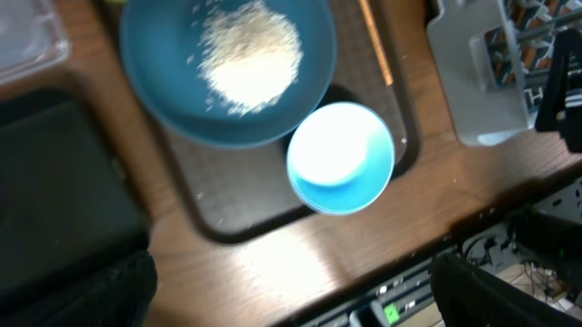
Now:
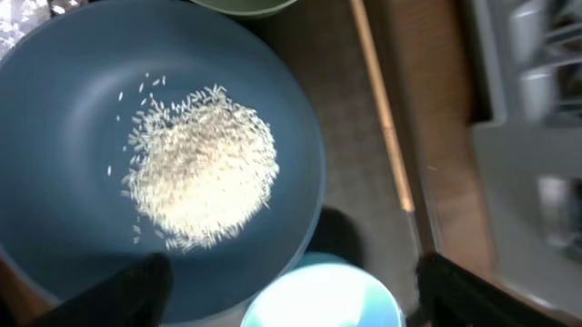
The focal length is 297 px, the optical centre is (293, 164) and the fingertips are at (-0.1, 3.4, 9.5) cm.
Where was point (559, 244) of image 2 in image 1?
[485, 85]
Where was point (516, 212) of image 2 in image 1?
[461, 74]
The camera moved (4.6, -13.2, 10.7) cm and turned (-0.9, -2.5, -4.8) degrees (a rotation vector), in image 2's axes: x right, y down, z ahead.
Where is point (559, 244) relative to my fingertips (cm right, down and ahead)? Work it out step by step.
Same point in image 1: (485, 85)
Lens distortion: small
Corrected for the turn = (485, 85) rotated by (0.9, 2.5, 4.8) degrees = (511, 95)
Parallax in y = 95 - 244 = -149 px
Pixels from centre = 95 - 164 = -69 px
Depth = (focal length * move down - pixels from centre * move ahead) / parallax = (297 * (-13.2) - (-69) * 10.7) / (-149) = (-3920.4 - (-738.3)) / (-149) = -3182.1 / (-149) = 21.4 cm
Right of the camera: about 19.5 cm
Down from the camera: about 5.9 cm
Offset = (right, down, depth) - fingertips = (19.5, 5.9, 21.4) - (-0.1, 3.4, 9.5) = (19.6, 2.5, 11.9) cm
Between the fingers? no
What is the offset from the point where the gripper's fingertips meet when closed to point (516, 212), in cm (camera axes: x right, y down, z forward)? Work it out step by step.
Same point in image 1: (461, 74)
Lens distortion: small
Corrected for the turn = (461, 74) rotated by (0.9, 2.5, 4.8) degrees = (487, 82)
Parallax in y = 82 - 212 = -130 px
Pixels from centre = 82 - 164 = -82 px
Depth = (focal length * move down - pixels from centre * move ahead) / parallax = (297 * (-13.2) - (-82) * 10.7) / (-130) = (-3920.4 - (-877.4)) / (-130) = -3043 / (-130) = 23.4 cm
Right of the camera: about 17.9 cm
Down from the camera: about 3.8 cm
Offset = (right, down, depth) - fingertips = (17.9, 3.8, 23.4) - (-0.1, 3.4, 9.5) = (18.0, 0.4, 13.9) cm
Between the fingers? no
